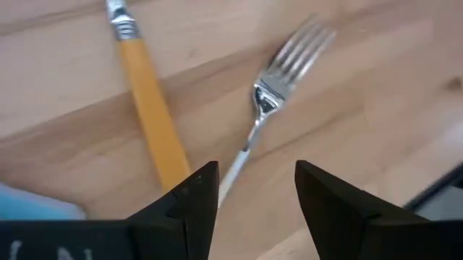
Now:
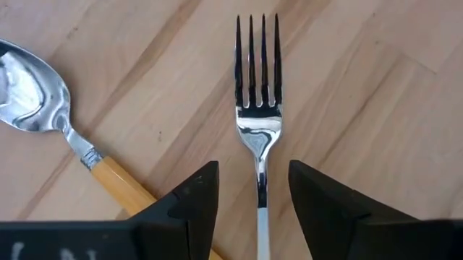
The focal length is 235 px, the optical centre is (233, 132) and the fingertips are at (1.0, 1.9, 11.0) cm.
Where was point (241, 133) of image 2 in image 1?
[254, 91]
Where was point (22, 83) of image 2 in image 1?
out of view
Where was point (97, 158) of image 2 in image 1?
[131, 34]
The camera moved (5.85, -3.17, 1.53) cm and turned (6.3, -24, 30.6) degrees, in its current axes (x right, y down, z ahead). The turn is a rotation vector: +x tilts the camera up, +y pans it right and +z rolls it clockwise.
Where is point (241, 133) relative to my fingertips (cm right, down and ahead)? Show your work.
Same point in image 1: (254, 91)
Lens distortion: small
Corrected for the turn = (254, 91) rotated by (-6.3, 24, -30.6) degrees = (336, 80)
Shift in x = 336 − 241 = 95 px
Pixels from centre = 336 − 233 = 103 px
Depth = (focal length × move right − pixels from centre × move ahead) ÷ shift = (235 × 5.85 − 103 × 1.53) ÷ 95 = (1374.75 − 157.59) ÷ 95 = 1217.16 ÷ 95 = 12.8 cm
Right of the camera = (x − centre x) × depth ÷ focal length = (241 − 233) × 12.8 ÷ 235 = 0.4 cm
Down from the camera = (y − centre y) × depth ÷ focal length = (133 − 132) × 12.8 ÷ 235 = 0.1 cm
From the fingertips = (right, down, depth) − fingertips = (0.4, 0.1, 12.8) − (1.0, 1.9, 11.0) = (-0.6, -1.8, 1.8) cm
Between the fingers? no
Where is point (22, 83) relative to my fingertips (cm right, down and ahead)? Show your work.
Same point in image 1: out of view, so can't triangulate
Depth by eye ≈ 12.9 cm
Right of the camera = (x − centre x) × depth ÷ focal length = (22 − 233) × 12.9 ÷ 235 = -11.6 cm
Down from the camera = (y − centre y) × depth ÷ focal length = (83 − 132) × 12.9 ÷ 235 = -2.7 cm
From the fingertips = (right, down, depth) − fingertips = (-11.6, -2.7, 12.9) − (1.0, 1.9, 11.0) = (-12.6, -4.6, 1.9) cm
Between the fingers? no
